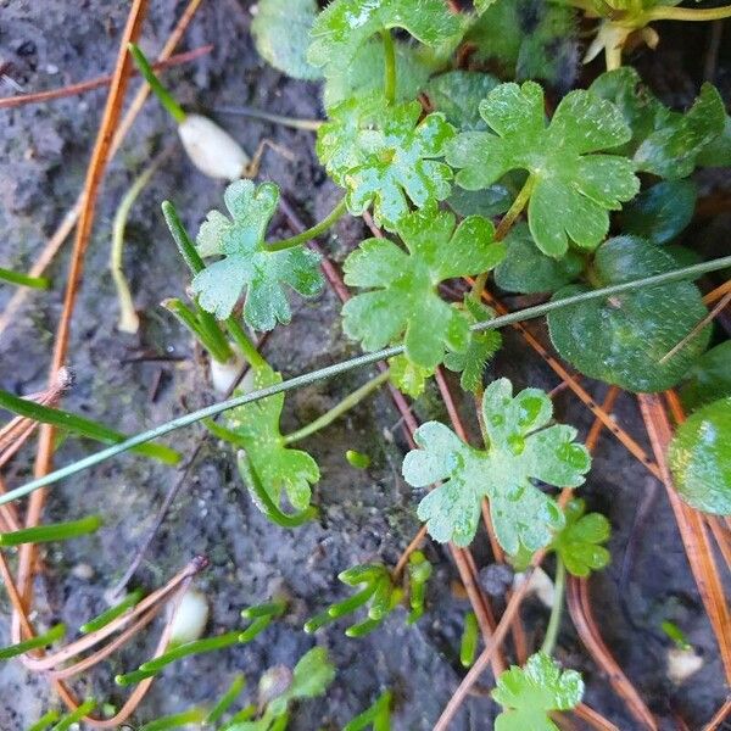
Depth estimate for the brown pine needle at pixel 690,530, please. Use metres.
0.161 metres
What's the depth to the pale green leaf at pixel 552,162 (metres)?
0.142 metres
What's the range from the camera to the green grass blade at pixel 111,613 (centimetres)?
16.0 centimetres
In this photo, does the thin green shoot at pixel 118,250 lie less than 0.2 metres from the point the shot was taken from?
Yes
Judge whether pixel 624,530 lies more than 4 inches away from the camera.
Yes
